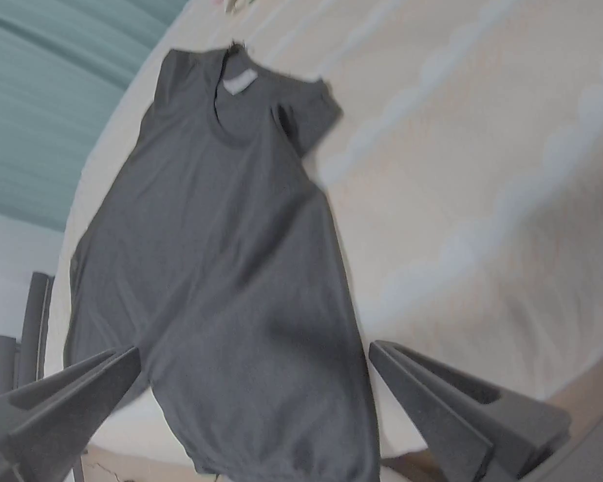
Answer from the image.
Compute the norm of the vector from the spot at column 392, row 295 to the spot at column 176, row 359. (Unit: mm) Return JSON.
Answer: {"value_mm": 153}
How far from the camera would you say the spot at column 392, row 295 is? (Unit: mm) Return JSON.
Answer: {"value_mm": 107}
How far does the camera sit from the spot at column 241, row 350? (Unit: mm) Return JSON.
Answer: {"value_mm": 130}
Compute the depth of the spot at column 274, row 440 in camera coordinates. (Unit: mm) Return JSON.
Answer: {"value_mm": 111}
